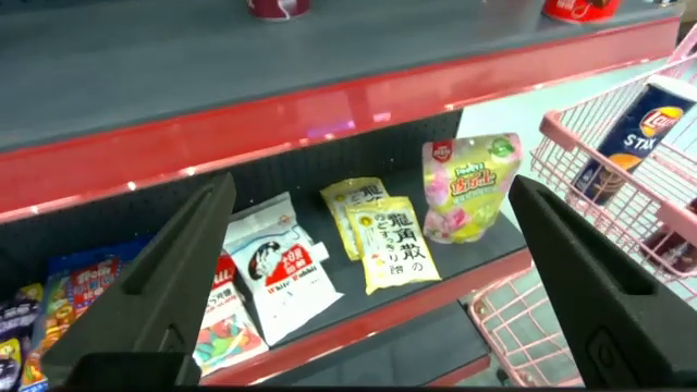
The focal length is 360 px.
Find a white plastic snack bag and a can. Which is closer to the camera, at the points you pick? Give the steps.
White plastic snack bag: pixel (277, 256), depth: about 59.7 cm
Can: pixel (667, 98), depth: about 49.1 cm
Depths: 49.1 < 59.7
Closer to the camera: can
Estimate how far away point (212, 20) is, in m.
0.362
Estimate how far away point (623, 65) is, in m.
0.354
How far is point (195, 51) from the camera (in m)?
0.308
